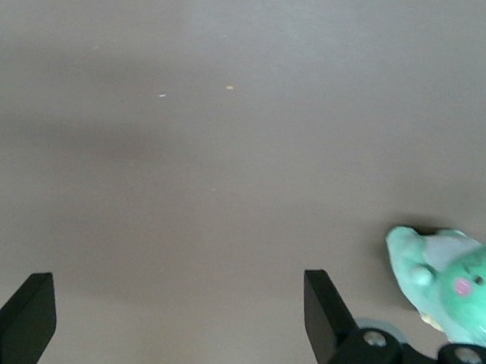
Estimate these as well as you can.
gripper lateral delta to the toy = 11.0 inches to the right
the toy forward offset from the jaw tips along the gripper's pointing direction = 8.9 inches
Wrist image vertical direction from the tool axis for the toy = down
